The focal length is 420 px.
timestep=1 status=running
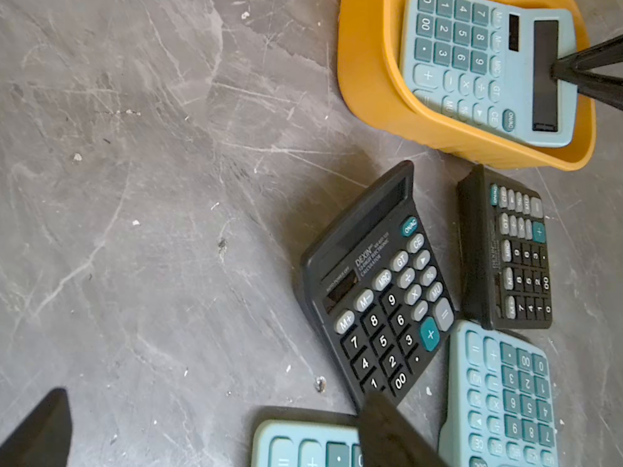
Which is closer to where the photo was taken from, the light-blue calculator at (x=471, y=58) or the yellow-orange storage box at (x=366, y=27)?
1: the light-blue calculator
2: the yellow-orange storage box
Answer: 2
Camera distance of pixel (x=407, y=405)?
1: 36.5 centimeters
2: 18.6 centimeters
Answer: 1
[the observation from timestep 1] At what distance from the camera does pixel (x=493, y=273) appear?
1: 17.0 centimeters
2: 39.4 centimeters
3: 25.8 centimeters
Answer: 2
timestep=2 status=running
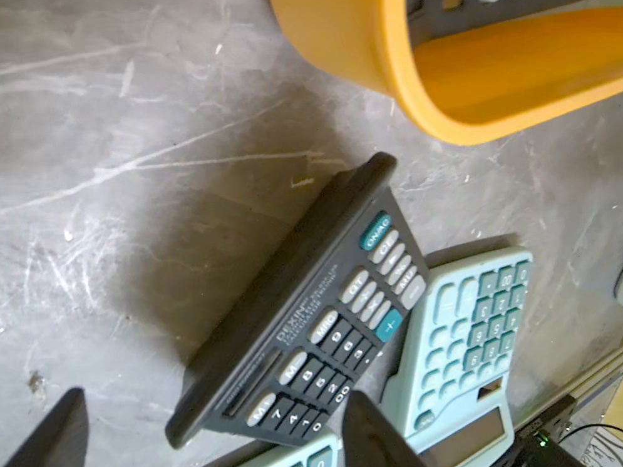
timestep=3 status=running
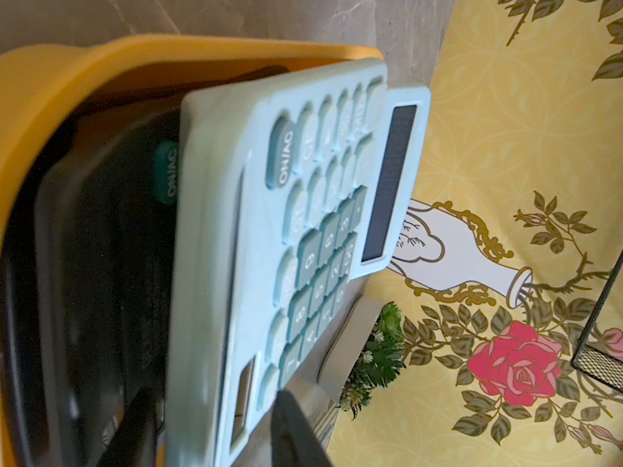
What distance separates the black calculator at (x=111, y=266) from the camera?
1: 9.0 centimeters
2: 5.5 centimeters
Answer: 1
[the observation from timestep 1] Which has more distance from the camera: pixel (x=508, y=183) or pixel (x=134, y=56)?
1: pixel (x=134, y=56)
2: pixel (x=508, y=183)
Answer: 2
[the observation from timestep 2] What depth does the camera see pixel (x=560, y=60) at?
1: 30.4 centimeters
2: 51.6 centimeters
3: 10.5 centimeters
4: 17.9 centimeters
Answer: 4
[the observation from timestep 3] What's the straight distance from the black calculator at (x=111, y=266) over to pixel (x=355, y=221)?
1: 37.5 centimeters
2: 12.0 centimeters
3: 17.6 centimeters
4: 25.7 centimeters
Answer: 2
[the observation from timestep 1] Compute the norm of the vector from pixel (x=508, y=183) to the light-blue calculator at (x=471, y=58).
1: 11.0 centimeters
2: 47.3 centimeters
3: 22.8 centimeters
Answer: 1
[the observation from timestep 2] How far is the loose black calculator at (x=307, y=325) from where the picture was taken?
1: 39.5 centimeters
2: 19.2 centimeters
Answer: 2
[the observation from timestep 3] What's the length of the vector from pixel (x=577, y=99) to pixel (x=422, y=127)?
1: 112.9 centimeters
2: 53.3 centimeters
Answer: 2
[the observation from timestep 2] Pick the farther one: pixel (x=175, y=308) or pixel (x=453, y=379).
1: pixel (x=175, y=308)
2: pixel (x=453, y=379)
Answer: 2
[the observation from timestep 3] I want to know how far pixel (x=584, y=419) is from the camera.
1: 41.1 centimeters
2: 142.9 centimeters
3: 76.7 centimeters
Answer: 3
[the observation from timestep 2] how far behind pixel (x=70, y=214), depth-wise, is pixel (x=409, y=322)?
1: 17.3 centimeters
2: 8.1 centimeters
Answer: 1
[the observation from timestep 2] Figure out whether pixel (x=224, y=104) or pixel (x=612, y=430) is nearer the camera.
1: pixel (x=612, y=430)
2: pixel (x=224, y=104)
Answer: 2
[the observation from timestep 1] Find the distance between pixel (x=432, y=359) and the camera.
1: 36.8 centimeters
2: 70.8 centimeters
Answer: 1
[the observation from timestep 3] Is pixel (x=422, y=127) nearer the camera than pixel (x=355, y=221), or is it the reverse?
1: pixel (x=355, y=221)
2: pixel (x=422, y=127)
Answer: 1
